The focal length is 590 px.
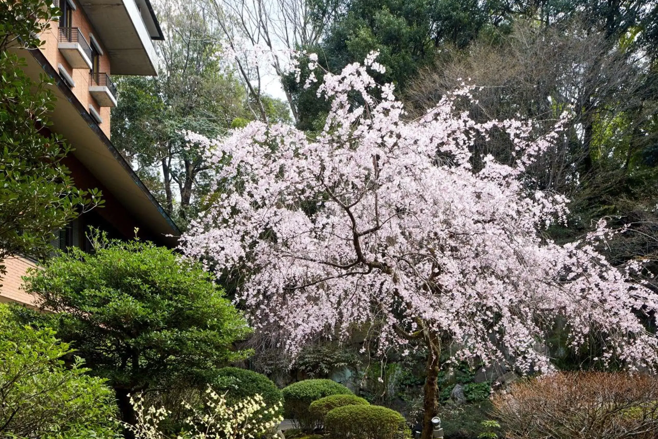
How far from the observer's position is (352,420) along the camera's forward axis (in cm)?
1077

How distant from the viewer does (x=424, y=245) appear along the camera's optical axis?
876 cm

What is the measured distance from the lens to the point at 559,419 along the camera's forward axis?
19.7 feet

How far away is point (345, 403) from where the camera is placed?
12.1 metres

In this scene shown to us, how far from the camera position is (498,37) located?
1964 centimetres

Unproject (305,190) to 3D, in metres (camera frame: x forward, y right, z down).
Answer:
(8.73, -0.34, -0.43)

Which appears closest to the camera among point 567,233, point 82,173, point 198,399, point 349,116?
point 349,116

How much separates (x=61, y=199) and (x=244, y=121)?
1457 centimetres

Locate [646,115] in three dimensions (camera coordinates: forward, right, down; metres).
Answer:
(15.94, 8.59, -2.81)

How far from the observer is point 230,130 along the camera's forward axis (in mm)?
9571

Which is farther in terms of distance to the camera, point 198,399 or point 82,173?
point 82,173

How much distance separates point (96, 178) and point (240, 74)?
13.7 meters

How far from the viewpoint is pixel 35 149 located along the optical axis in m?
4.35

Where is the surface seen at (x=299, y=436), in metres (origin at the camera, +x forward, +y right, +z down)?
(12.70, -0.64, 4.71)

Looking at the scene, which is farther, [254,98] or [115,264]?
[254,98]

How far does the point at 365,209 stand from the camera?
852cm

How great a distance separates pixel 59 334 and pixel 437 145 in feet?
22.4

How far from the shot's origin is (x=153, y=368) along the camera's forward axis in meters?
8.66

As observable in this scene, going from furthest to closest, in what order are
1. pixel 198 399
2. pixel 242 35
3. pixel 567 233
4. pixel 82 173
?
pixel 242 35
pixel 567 233
pixel 82 173
pixel 198 399

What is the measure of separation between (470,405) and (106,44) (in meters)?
13.2

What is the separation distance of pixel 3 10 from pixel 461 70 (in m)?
14.4

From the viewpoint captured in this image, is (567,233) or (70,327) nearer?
(70,327)

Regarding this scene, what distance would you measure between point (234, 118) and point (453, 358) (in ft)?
46.2
